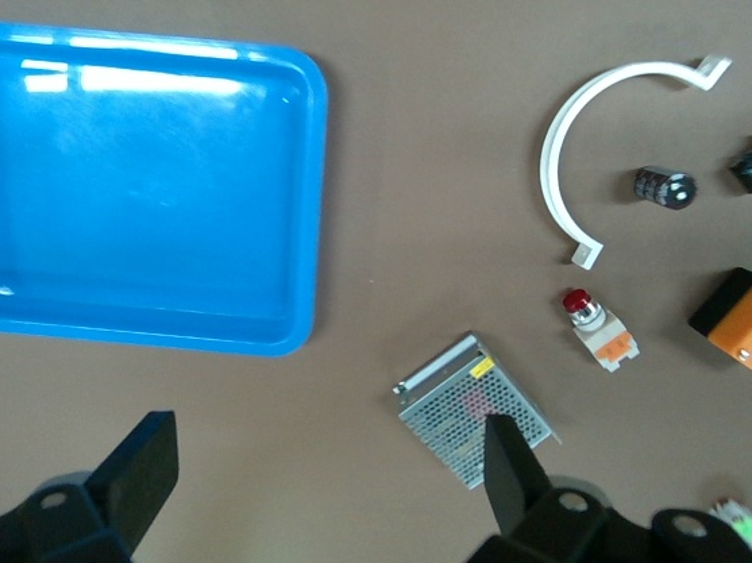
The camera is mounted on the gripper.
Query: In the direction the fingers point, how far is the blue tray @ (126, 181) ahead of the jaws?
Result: approximately 30.4 centimetres
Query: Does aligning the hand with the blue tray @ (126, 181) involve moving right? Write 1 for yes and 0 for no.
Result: 0
